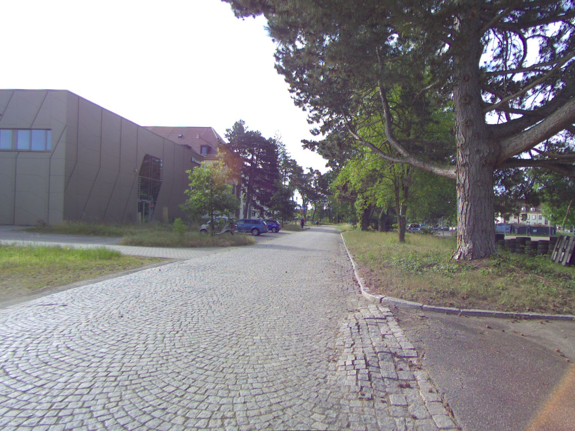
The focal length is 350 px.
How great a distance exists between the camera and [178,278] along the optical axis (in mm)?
8403

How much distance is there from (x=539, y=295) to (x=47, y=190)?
103 ft

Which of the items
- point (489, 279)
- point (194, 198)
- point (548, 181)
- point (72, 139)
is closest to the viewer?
point (489, 279)

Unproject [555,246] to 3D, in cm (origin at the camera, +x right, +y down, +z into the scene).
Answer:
(1085, 120, 1370)

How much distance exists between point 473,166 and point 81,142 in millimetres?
29760

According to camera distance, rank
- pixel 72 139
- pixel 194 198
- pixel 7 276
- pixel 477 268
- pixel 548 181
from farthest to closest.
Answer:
pixel 72 139 → pixel 194 198 → pixel 548 181 → pixel 7 276 → pixel 477 268

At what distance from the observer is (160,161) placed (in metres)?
42.3

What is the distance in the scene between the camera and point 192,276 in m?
8.72

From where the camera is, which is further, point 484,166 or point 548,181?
point 548,181

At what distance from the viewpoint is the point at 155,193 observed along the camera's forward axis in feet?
135

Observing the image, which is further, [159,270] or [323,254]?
[323,254]

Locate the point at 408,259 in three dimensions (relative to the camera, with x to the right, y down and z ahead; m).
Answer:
(3.78, 1.33, 10.85)

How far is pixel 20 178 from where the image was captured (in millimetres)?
27856

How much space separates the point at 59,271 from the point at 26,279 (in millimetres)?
1258

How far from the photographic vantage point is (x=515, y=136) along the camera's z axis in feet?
27.9

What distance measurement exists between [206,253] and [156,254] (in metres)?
1.77

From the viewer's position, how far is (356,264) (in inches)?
437

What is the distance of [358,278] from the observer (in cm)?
863

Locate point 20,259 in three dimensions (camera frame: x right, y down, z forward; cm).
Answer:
(-755, 120, 1050)

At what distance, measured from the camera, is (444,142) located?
1659 cm

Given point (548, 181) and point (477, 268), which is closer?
point (477, 268)

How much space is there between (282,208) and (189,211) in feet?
104

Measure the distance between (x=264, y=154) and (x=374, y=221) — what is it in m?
24.1
